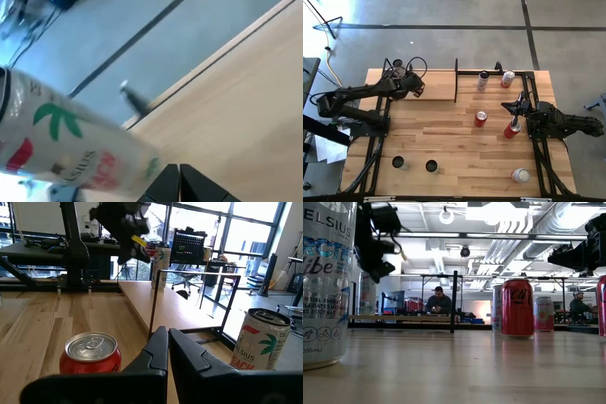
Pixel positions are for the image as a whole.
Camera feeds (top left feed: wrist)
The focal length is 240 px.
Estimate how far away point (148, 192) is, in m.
0.08
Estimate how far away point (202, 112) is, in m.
0.23
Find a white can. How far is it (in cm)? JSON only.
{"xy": [52, 143], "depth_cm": 12.6}
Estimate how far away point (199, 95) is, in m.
0.24
